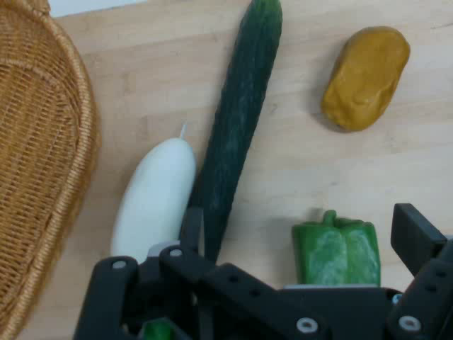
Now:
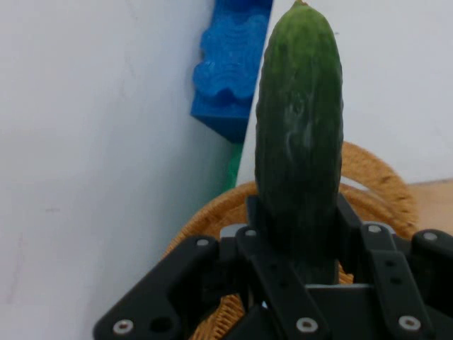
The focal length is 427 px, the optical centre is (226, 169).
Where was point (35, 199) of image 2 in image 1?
out of view
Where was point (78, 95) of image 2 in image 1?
out of view
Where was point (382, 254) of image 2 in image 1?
on the gripper
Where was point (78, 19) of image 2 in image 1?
out of view
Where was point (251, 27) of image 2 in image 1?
out of view
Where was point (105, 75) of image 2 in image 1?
out of view
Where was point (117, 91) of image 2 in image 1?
out of view
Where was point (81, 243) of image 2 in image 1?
out of view
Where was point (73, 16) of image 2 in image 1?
out of view
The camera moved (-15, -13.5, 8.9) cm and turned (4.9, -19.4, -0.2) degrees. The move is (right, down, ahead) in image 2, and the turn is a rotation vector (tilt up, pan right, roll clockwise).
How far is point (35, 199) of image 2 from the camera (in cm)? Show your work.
Same point in image 1: out of view, so can't triangulate
Estimated depth ≈ 48.8 cm
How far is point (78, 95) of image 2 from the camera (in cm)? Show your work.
Same point in image 1: out of view, so can't triangulate
Estimated depth ≈ 51.7 cm
